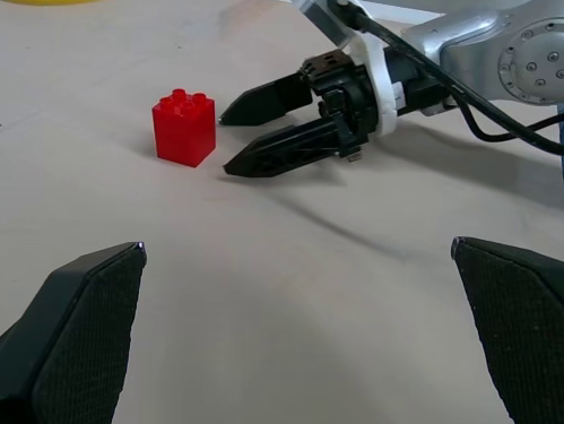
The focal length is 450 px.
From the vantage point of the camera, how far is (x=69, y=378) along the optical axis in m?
0.062

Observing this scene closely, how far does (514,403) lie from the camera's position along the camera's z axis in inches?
3.06

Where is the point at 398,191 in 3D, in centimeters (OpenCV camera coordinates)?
(7.5, -1.3, 29.4)

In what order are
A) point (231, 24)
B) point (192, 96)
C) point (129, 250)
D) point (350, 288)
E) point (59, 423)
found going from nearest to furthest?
point (59, 423) → point (129, 250) → point (350, 288) → point (192, 96) → point (231, 24)

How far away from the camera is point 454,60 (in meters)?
0.291

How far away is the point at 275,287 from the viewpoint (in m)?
0.222

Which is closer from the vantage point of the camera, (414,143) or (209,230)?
(209,230)

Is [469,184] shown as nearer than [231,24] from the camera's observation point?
Yes

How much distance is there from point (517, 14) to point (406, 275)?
18.2cm

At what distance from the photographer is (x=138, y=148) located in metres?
0.314

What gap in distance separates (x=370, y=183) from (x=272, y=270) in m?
0.104

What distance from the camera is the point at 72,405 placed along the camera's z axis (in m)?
0.063

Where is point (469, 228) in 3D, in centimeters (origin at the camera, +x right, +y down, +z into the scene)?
(11.2, 1.0, 27.1)

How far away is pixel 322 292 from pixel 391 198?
95mm

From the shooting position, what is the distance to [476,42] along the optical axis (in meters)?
0.282

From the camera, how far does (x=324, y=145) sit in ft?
0.908

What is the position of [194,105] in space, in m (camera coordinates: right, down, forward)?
(-0.055, -0.067, 0.284)

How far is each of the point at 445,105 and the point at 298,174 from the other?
106 mm

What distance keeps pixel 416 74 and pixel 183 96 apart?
0.148 meters

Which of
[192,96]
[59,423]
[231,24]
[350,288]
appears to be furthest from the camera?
[231,24]

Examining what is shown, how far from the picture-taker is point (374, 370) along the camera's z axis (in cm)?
18.7

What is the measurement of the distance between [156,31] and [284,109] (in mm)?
270

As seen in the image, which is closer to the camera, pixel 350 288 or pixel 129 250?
pixel 129 250
